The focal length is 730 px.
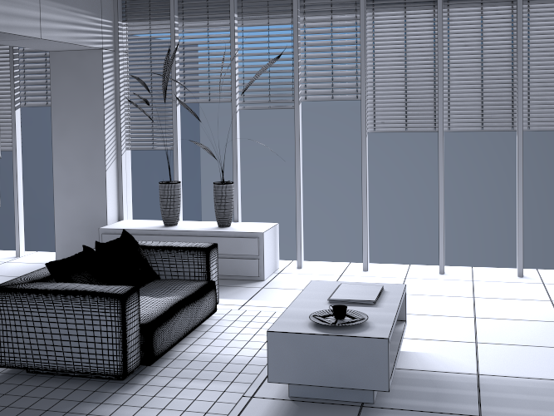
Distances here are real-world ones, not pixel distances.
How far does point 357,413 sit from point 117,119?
4.73 metres

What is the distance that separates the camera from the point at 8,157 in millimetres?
13896

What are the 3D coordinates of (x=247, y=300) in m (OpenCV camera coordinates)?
(-0.24, 0.76, 6.16)

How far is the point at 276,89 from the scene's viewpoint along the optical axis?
7301 millimetres

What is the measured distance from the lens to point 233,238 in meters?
6.85

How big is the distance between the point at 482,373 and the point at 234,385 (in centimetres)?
146

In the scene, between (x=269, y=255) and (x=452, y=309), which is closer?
(x=452, y=309)

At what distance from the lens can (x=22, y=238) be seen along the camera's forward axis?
8197mm

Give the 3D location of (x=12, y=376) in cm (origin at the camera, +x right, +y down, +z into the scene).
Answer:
(-159, 100, 449)

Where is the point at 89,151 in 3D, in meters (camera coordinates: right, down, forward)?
(-1.92, -0.59, 7.47)

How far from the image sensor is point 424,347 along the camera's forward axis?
16.1ft

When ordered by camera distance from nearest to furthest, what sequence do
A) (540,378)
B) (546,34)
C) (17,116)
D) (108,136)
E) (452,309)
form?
1. (540,378)
2. (452,309)
3. (546,34)
4. (108,136)
5. (17,116)

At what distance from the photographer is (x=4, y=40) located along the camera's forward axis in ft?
20.6

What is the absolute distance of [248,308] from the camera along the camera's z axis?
5927mm

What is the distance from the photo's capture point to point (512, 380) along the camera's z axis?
430 centimetres

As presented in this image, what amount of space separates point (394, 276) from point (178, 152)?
2.51m

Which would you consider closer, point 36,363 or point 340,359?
point 340,359

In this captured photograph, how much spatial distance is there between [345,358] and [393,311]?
0.56 m

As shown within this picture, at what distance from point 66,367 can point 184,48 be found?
4075 mm

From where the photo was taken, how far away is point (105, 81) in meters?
7.37

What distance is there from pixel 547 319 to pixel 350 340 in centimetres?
226

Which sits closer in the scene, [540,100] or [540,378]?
[540,378]

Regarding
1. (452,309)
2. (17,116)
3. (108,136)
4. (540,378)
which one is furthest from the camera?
(17,116)
